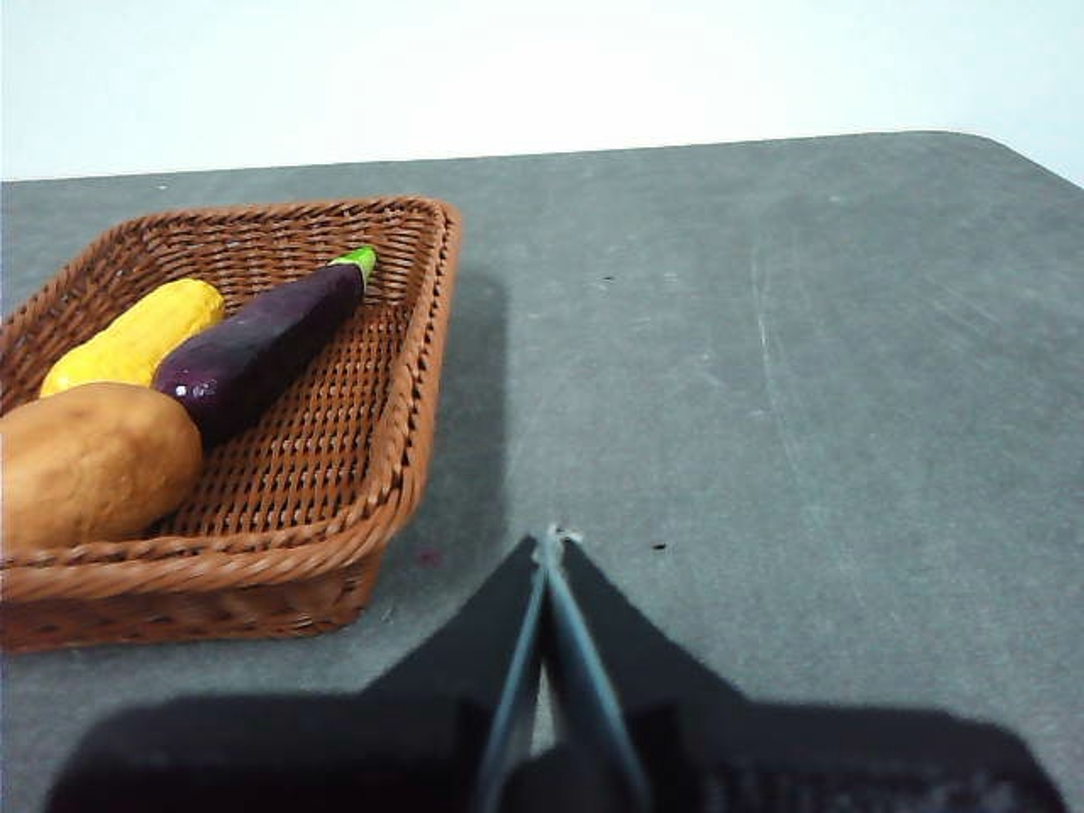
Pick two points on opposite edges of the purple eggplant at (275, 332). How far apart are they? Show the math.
True size ≈ 4.0 cm
Edge pixels: (249, 301), (304, 365)
Apparent size = √((304 − 249)² + (365 − 301)²) = 84 px
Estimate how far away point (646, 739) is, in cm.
6.6
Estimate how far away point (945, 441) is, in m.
0.34
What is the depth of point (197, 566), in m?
0.21
